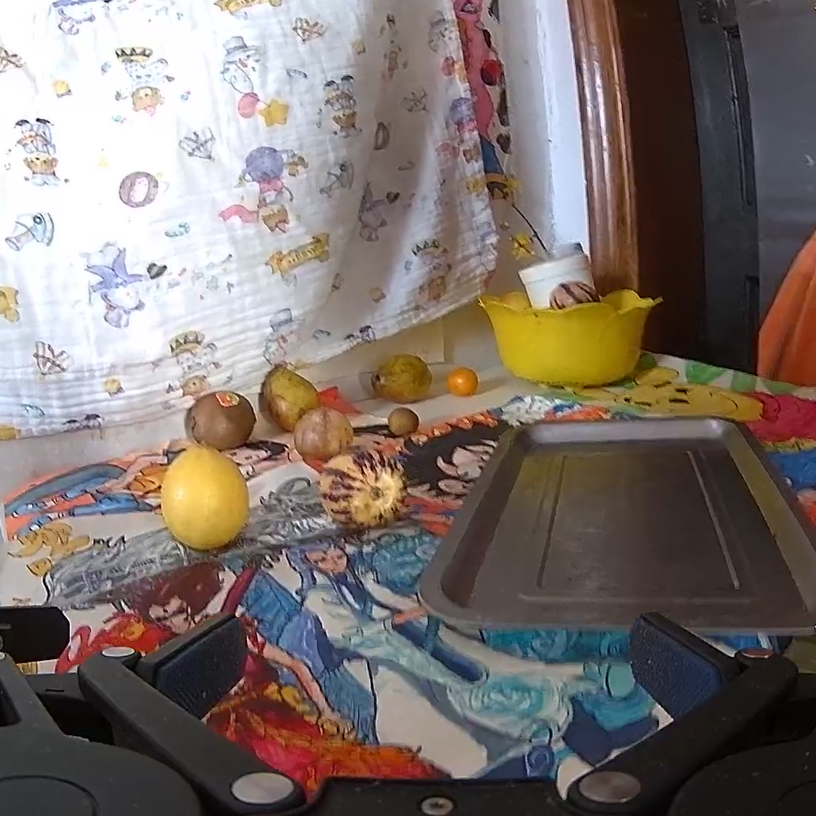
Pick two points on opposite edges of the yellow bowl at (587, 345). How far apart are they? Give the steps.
True span ≈ 16.7 cm
Opposite edges: (496, 339), (641, 337)
Apparent span = sqrt((641 - 496)^2 + (339 - 337)^2) = 145 px
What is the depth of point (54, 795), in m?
0.047
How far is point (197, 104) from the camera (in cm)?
43.1
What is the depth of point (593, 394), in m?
0.652
